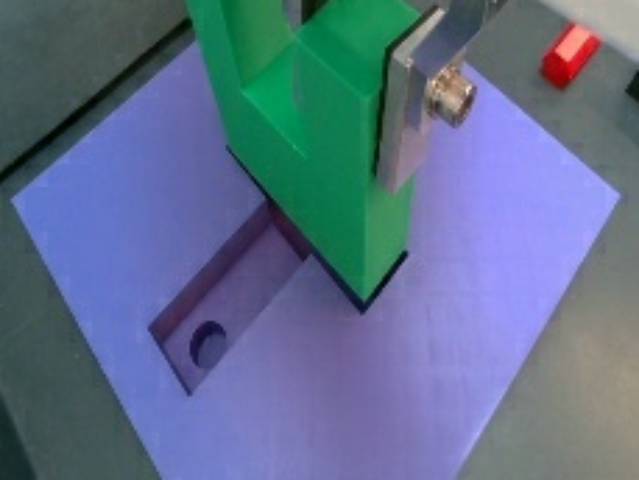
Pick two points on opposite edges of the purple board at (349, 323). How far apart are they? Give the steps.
Actual size ≈ 23.0 cm
Opposite edges: (112, 117), (479, 435)
Apparent size = √((479 - 112)² + (435 - 117)²) = 486 px
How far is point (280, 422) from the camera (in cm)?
18.8
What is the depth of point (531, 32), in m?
0.346
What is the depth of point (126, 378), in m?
0.196
